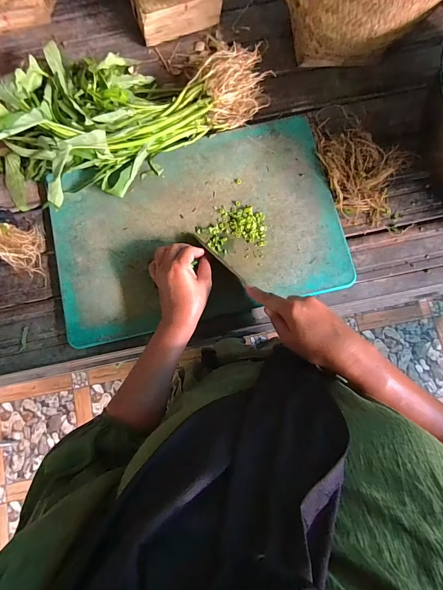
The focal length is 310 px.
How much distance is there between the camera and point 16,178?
1.716ft

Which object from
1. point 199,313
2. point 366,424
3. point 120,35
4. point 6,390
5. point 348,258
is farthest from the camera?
point 6,390

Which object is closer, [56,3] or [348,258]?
[348,258]

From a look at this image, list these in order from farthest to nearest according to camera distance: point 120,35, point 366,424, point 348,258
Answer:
point 120,35
point 348,258
point 366,424

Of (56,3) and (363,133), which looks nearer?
(363,133)

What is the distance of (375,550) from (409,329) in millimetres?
1438

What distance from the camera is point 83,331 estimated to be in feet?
1.533

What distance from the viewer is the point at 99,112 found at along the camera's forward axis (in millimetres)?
482

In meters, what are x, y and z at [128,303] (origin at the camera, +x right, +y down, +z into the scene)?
(-0.143, 0.013, 0.478)

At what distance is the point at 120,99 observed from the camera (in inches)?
19.01

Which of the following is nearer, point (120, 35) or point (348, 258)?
point (348, 258)

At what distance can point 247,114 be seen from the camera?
0.509 metres

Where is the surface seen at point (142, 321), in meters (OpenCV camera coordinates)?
(-0.121, 0.041, 0.474)

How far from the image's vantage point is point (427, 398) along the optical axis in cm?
34.8

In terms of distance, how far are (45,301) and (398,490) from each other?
0.503 m

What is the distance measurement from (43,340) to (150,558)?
40.2 cm

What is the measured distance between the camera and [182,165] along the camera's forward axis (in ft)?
1.666

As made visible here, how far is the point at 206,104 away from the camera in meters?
0.481

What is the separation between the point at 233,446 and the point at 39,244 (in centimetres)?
45.2

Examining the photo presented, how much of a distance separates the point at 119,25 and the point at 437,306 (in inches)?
60.18

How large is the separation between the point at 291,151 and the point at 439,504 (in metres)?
0.484

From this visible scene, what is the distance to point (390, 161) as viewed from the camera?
19.55 inches

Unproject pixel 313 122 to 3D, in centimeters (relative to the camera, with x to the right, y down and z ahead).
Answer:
(15.6, -29.3, 52.6)
